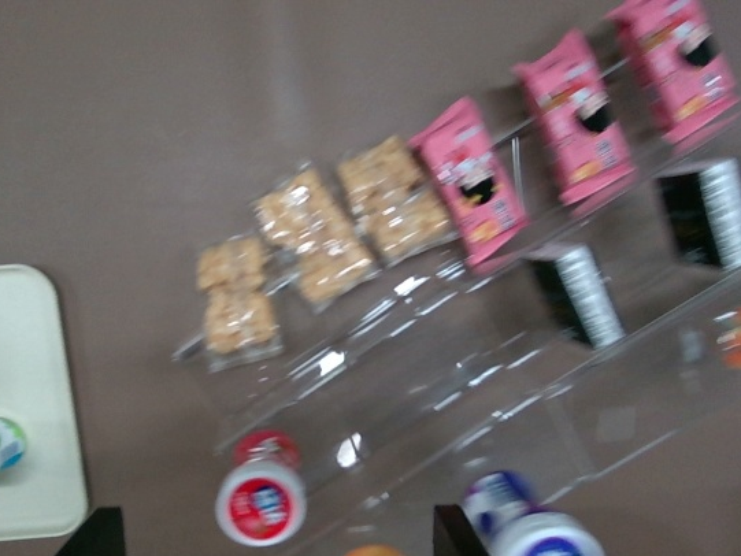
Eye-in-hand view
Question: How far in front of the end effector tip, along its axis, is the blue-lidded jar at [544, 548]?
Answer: 12.9 centimeters

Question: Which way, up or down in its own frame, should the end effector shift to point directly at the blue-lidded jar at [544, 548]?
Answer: down

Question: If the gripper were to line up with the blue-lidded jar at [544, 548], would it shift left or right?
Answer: right

